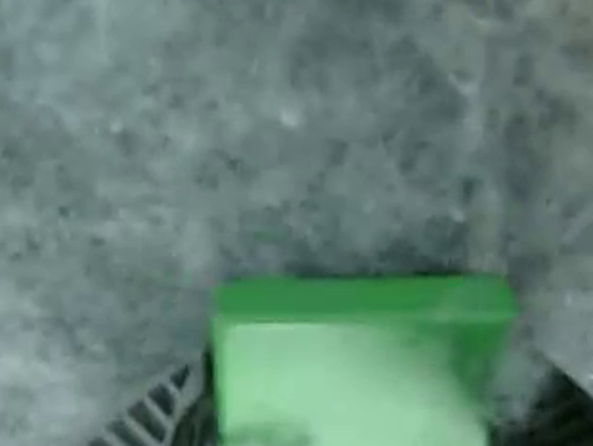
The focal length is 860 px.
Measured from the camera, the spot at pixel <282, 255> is 4.1 in away.
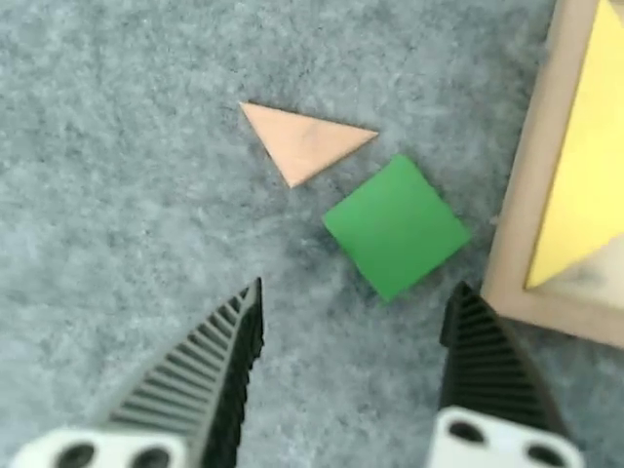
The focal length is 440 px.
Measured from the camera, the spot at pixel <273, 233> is 6.2 in away.
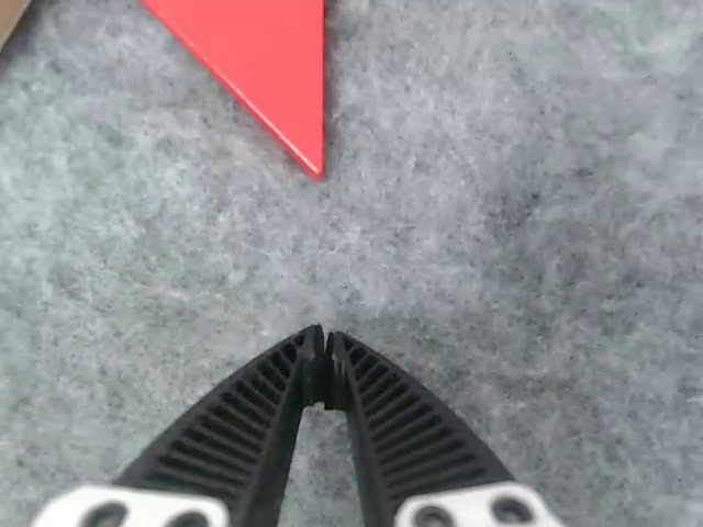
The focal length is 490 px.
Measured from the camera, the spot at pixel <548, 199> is 5.7 in away.
